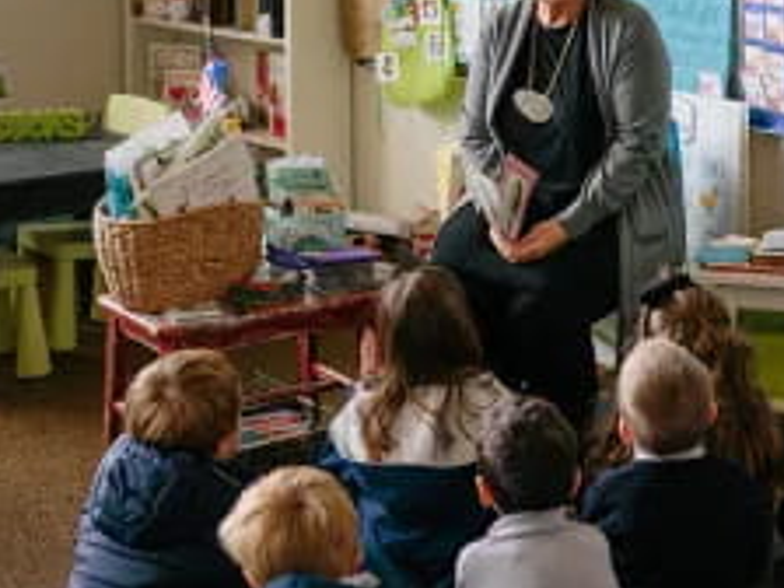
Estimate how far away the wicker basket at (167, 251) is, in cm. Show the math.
Edges: (96, 261), (263, 251)
Physical span ≈ 35.0 cm
Apparent span = √((263 - 96)² + (261 - 251)²) = 167 px
Focal length ≈ 2100 px
Depth = focal length × physical span / apparent span = 2100 × 35.0 / 167 = 440.1 cm
